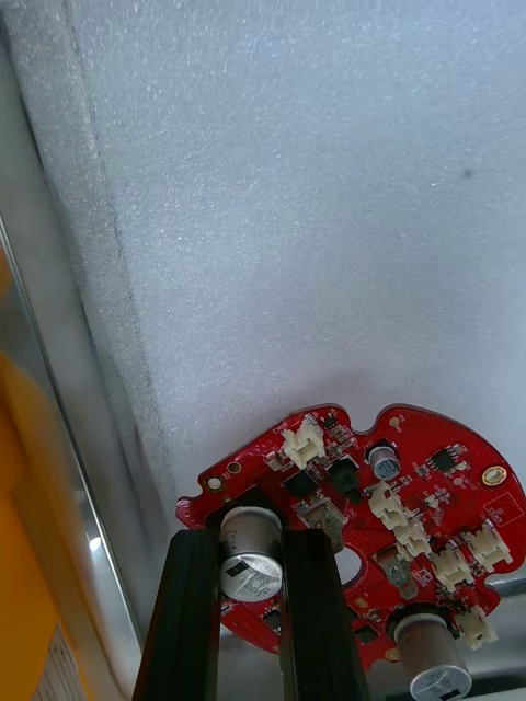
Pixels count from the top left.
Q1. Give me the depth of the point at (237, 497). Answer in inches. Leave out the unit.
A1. 4.6

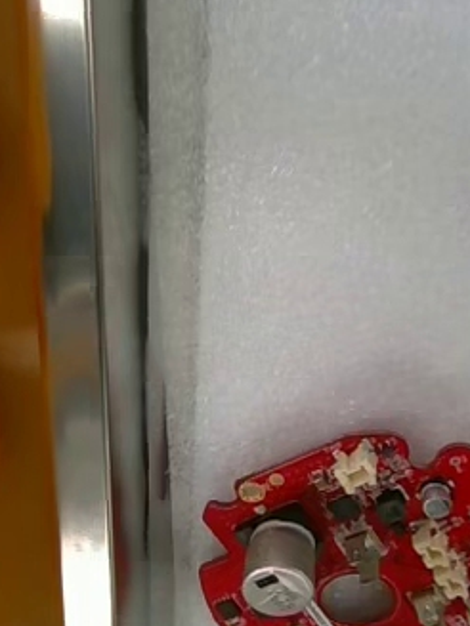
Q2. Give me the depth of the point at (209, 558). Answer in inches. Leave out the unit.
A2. 7.3

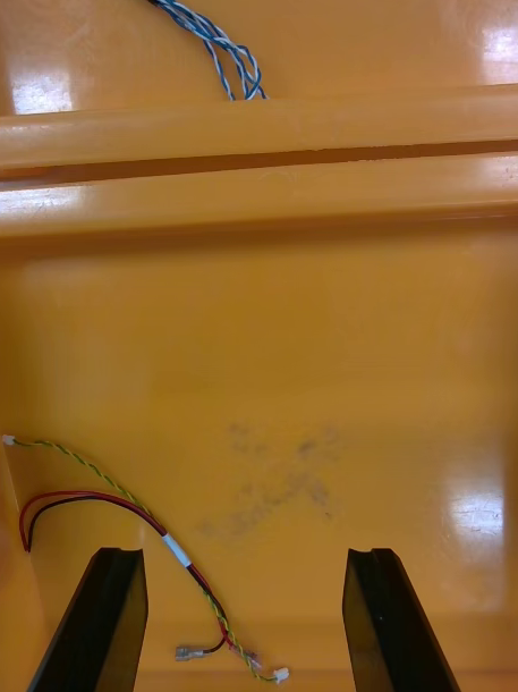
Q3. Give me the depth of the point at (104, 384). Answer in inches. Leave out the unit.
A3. 8.8

